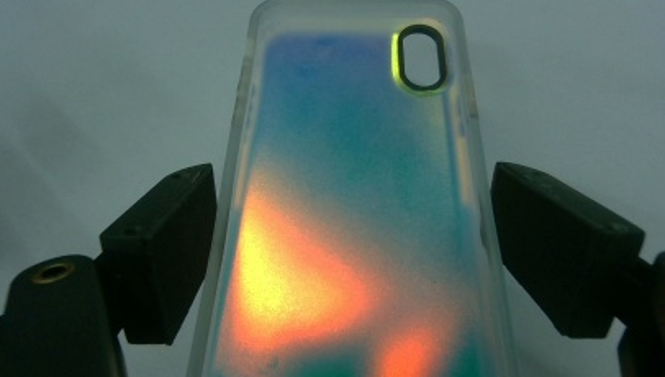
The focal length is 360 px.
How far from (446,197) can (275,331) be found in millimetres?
51

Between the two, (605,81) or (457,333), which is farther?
(605,81)

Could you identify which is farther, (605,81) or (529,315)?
(605,81)

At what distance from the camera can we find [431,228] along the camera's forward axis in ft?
0.279

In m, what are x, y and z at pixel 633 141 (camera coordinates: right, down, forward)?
(0.106, -0.016, 0.126)

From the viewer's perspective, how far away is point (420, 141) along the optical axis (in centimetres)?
9.6

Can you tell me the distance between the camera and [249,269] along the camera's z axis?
79 mm

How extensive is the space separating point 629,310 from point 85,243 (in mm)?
197

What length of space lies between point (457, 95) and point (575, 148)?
60 millimetres

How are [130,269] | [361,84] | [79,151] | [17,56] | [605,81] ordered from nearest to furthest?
[130,269]
[361,84]
[605,81]
[79,151]
[17,56]

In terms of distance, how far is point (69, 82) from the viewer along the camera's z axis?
222 millimetres

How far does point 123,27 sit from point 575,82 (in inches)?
10.28

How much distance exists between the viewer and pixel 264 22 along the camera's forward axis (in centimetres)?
11.7

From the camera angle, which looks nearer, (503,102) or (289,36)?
(289,36)

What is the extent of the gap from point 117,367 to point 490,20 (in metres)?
0.186

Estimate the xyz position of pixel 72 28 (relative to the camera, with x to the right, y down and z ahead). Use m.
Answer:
(-0.183, -0.113, 0.247)

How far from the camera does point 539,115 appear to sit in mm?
139

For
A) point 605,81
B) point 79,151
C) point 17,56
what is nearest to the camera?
point 605,81

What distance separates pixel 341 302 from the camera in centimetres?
7.6

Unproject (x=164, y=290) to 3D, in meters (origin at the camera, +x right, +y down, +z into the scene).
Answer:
(-0.033, 0.020, 0.069)

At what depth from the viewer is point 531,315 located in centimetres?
10.8

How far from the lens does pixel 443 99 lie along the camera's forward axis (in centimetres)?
10.1

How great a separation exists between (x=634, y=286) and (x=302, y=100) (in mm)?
84
